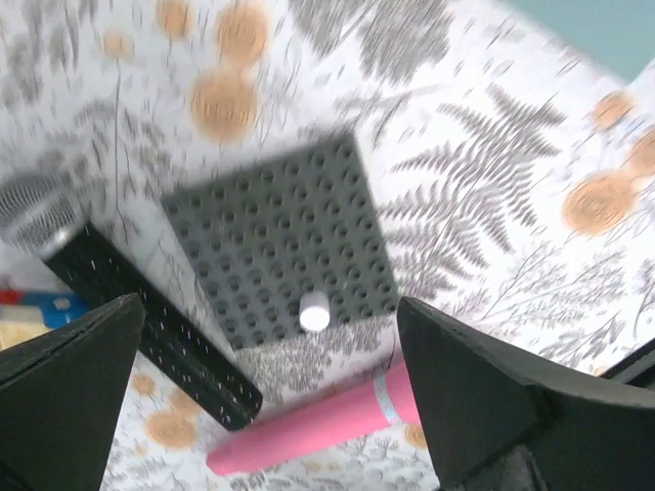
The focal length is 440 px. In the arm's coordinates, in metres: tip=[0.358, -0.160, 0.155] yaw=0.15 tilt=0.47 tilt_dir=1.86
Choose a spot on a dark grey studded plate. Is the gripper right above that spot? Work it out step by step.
Dark grey studded plate: pixel (275, 224)
Where the gripper would land: (284, 193)
Gap right in the image ≈ -0.005 m
Gap up in the image ≈ -0.021 m
Image right, in the arm's axes = (cos(yaw), sin(yaw)) = (cos(0.15), sin(0.15)) = (0.989, 0.149)
Image up, in the arm's axes = (-sin(yaw), cos(yaw)) = (-0.149, 0.989)
Move = gap right · image right + gap up · image up = -0.005 · (0.989, 0.149) + (-0.021) · (-0.149, 0.989) = (-0.002, -0.022) m
Goal = tip + move = (0.358, -0.160) + (-0.002, -0.022) = (0.356, -0.182) m
Distance to move = √((-0.002)² + (-0.022)²) = 0.022 m
Lined up (within 0.02 m)? 0.022 ≥ 0.02, so no
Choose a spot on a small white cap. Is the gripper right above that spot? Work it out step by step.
Small white cap: pixel (314, 312)
Where the gripper would land: (284, 193)
Gap right in the image ≈ 0.021 m
Gap up in the image ≈ -0.075 m
Image right, in the arm's axes = (cos(yaw), sin(yaw)) = (cos(0.15), sin(0.15)) = (0.989, 0.149)
Image up, in the arm's axes = (-sin(yaw), cos(yaw)) = (-0.149, 0.989)
Move = gap right · image right + gap up · image up = 0.021 · (0.989, 0.149) + (-0.075) · (-0.149, 0.989) = (0.032, -0.071) m
Goal = tip + move = (0.358, -0.160) + (0.032, -0.071) = (0.390, -0.231) m
Distance to move = √(0.032² + (-0.071)²) = 0.078 m
Lined up (within 0.02 m)? 0.078 ≥ 0.02, so no
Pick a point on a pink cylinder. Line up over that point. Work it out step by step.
Pink cylinder: pixel (378, 404)
Where the gripper would land: (284, 193)
Gap right in the image ≈ 0.069 m
Gap up in the image ≈ -0.147 m
Image right, in the arm's axes = (cos(yaw), sin(yaw)) = (cos(0.15), sin(0.15)) = (0.989, 0.149)
Image up, in the arm's axes = (-sin(yaw), cos(yaw)) = (-0.149, 0.989)
Move = gap right · image right + gap up · image up = 0.069 · (0.989, 0.149) + (-0.147) · (-0.149, 0.989) = (0.090, -0.135) m
Goal = tip + move = (0.358, -0.160) + (0.090, -0.135) = (0.448, -0.295) m
Distance to move = √(0.090² + (-0.135)²) = 0.162 m
Lined up to begin with (within 0.02 m)? 0.162 ≥ 0.02, so no
